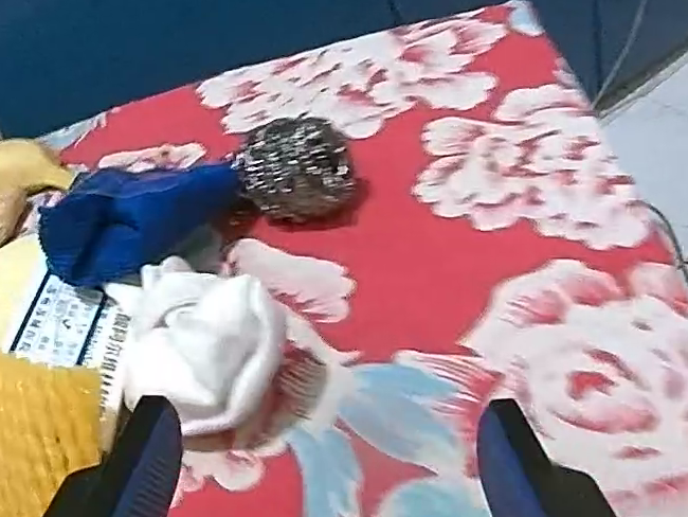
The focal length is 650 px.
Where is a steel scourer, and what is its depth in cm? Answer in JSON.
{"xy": [299, 168], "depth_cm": 25.2}
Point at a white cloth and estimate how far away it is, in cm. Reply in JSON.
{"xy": [221, 353], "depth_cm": 18.7}
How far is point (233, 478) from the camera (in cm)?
20.1
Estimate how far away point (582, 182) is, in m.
0.25
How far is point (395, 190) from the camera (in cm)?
27.9
